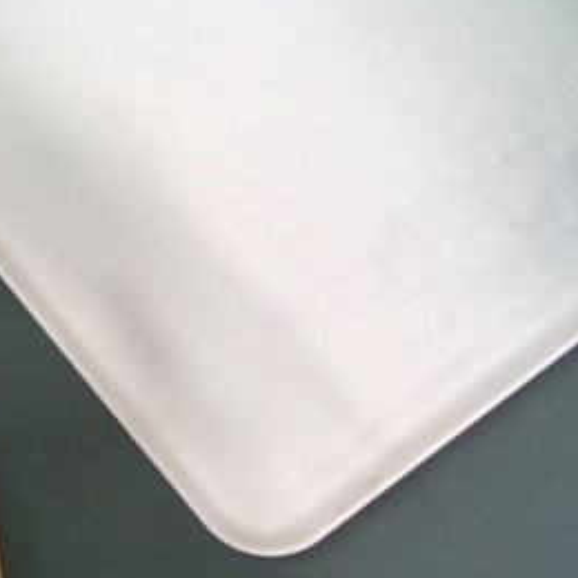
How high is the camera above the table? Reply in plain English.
The lens's height over the table is 364 millimeters.
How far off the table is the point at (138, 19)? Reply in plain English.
The point at (138, 19) is 0 millimeters above the table.
